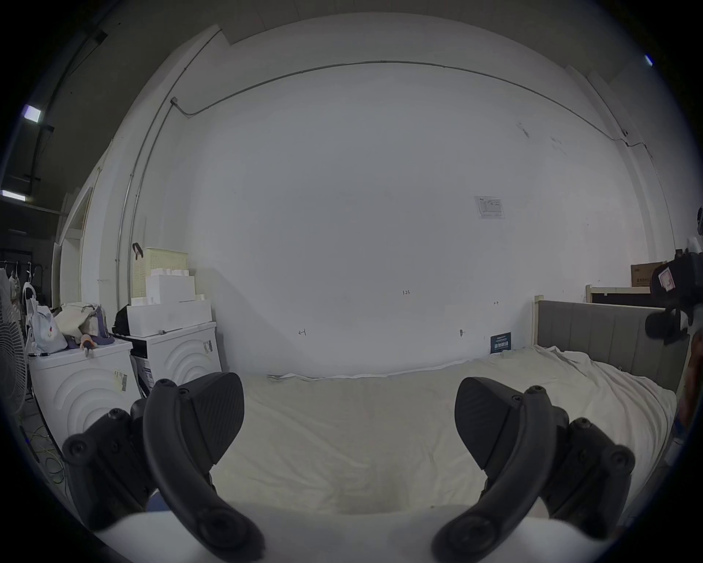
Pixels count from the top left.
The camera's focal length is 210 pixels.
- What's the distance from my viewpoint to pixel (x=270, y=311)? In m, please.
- 1.248 m
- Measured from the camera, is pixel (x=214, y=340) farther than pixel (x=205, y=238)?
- nope
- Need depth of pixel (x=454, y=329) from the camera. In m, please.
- 1.147 m
